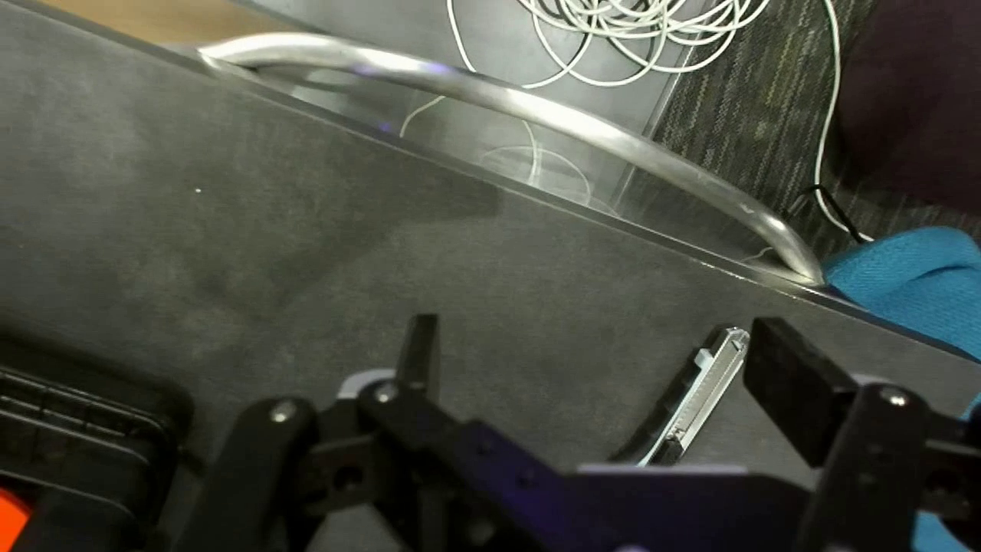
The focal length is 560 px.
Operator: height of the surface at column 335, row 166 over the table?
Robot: 0.0 cm
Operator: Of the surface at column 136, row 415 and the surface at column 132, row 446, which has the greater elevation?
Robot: the surface at column 132, row 446
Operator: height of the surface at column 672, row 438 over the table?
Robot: 1.9 cm
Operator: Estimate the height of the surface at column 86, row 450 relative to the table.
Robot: 7.0 cm
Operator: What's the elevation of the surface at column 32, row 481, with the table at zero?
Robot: 9.6 cm
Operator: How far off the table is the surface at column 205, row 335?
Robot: 0.0 cm
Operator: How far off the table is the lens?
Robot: 36.8 cm
